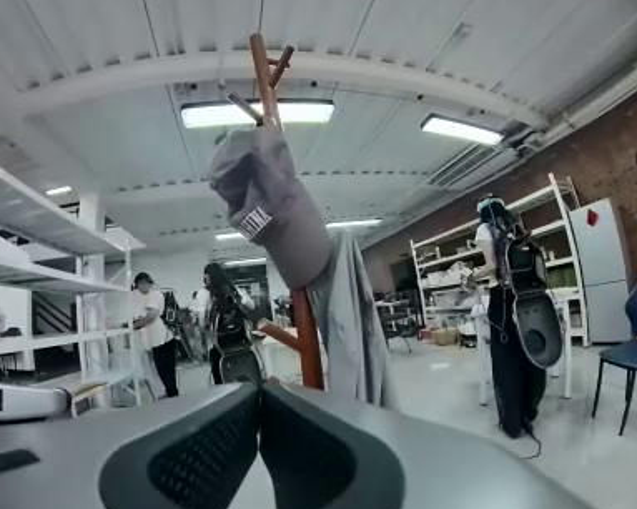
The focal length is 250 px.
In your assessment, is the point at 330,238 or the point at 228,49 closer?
the point at 330,238

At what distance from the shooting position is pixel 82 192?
2.15 meters

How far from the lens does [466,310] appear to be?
4143mm

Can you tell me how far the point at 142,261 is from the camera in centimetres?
434.6

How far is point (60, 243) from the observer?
1.58 m

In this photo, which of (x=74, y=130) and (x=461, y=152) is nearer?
(x=74, y=130)

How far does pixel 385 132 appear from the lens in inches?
117.41

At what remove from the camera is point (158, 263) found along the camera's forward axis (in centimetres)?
445.4

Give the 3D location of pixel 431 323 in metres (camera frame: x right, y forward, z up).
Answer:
(2.272, 4.862, -1.339)

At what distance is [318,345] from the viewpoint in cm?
37.4

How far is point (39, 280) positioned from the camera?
1.05 meters

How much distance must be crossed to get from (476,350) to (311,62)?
13.710 ft

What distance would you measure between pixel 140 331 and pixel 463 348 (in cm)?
461.9

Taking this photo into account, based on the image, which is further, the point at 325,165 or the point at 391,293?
the point at 391,293

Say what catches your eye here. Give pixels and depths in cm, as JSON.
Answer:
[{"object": "cap", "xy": [261, 198], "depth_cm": 33.6}, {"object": "jacket", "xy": [358, 323], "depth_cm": 30.9}]

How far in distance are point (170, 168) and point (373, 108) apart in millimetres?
2498

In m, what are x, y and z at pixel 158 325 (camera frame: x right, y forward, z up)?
(-1.851, 2.495, -0.846)

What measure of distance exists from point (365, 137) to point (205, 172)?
210.4 cm
